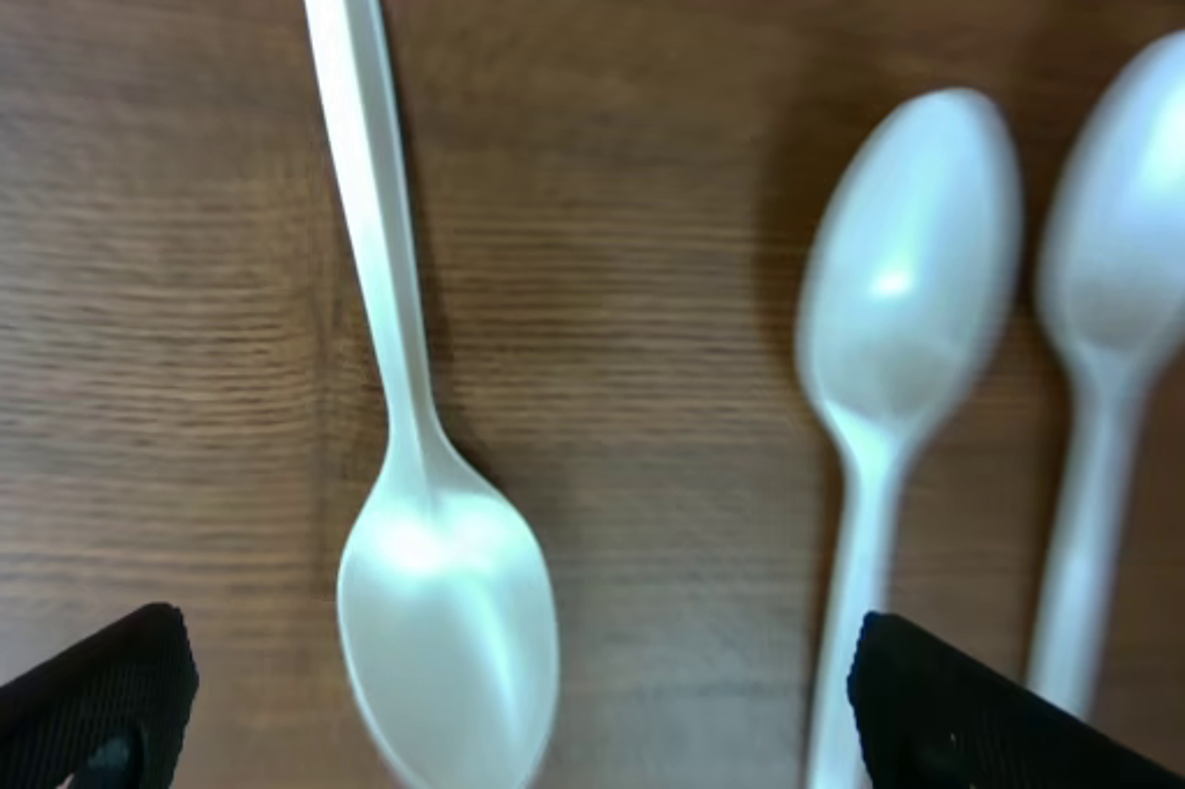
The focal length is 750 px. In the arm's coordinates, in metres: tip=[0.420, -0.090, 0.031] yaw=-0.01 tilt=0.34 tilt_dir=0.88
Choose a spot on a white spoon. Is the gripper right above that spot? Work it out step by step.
White spoon: at (447, 625)
Where the gripper would land: (475, 538)
Error right in the picture ≈ -0.005 m
Error up in the picture ≈ -0.015 m
Picture right, in the arm's axes = (cos(yaw), sin(yaw)) = (cos(-0.01), sin(-0.01)) = (1.000, -0.010)
Picture up, in the arm's axes = (-sin(yaw), cos(yaw)) = (0.010, 1.000)
Move = error right * picture right + error up * picture up = -0.005 * (1.000, -0.010) + (-0.015) * (0.010, 1.000) = (-0.005, -0.015) m
Goal = tip + move = (0.420, -0.090) + (-0.005, -0.015) = (0.415, -0.105) m
Distance to move = sqrt((-0.005)^2 + (-0.015)^2) = 0.016 m
Lined up (within 0.02 m)? 0.016 < 0.02, so yes
